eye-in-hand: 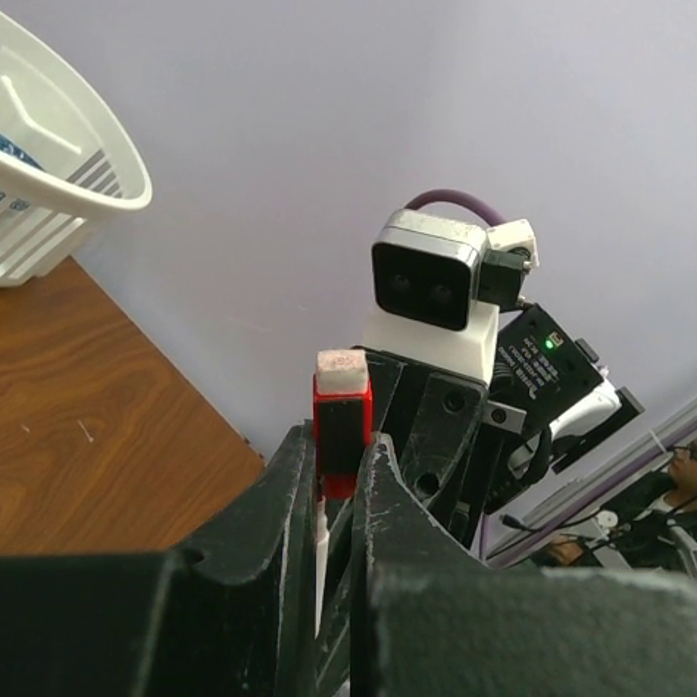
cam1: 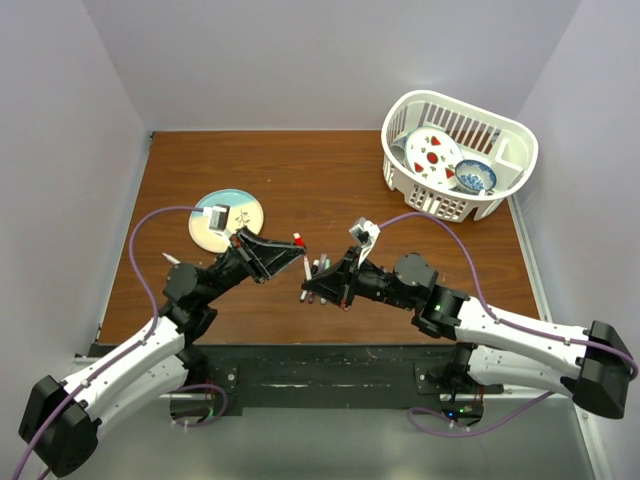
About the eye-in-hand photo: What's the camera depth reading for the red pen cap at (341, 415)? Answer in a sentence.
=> Seen from the camera, the red pen cap at (341, 415) lies at a depth of 13 centimetres.
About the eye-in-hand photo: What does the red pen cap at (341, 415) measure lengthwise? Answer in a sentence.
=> The estimated length of the red pen cap at (341, 415) is 4 centimetres.
